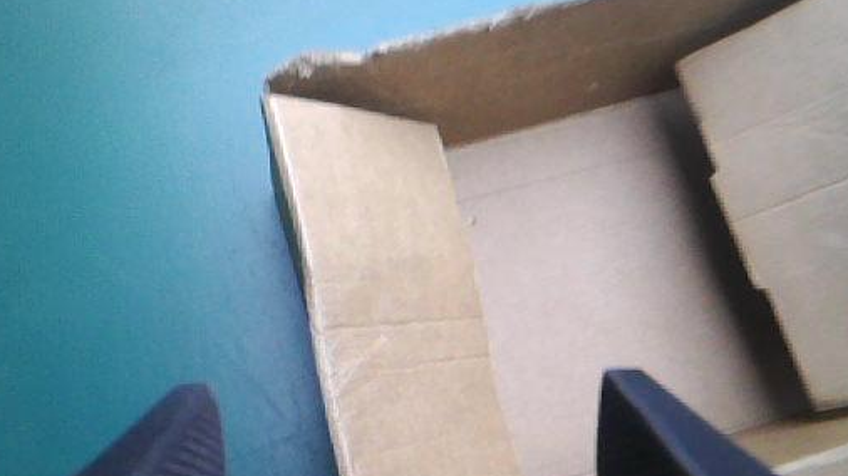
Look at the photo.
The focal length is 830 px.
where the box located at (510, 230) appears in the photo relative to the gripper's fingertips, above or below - above
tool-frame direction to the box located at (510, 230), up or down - down
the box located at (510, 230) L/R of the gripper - right
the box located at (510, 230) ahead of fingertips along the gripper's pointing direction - 300 mm
